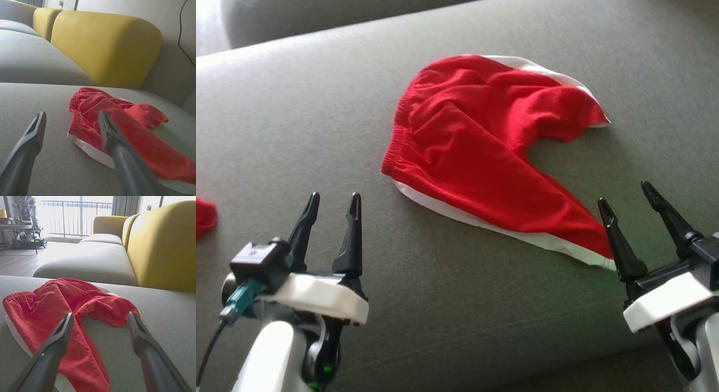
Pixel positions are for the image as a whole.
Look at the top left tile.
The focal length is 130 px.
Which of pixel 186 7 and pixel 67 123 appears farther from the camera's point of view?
pixel 186 7

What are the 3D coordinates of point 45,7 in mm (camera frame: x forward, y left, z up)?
(2704, 1090, 1937)

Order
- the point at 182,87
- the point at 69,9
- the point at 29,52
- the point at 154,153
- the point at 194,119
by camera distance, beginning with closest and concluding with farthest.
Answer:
the point at 154,153
the point at 194,119
the point at 29,52
the point at 182,87
the point at 69,9

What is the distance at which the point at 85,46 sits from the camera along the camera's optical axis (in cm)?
88.4

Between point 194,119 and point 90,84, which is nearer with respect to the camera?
point 194,119

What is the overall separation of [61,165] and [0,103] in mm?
194

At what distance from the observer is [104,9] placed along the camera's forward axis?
1.270m

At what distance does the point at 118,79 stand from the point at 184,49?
35.2cm

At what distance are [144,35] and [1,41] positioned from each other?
859mm

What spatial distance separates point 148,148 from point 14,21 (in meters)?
2.529

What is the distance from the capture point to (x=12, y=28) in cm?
135.2

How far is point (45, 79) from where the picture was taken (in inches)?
22.88

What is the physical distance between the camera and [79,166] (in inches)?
8.08

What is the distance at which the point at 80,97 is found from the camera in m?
0.304

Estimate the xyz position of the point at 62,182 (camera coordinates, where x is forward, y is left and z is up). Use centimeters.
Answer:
(17.4, 4.9, -11.8)

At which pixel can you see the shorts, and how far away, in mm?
[142,141], 259 mm

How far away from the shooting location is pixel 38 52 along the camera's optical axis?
762 mm

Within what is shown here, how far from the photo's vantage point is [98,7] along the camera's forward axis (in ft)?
4.404
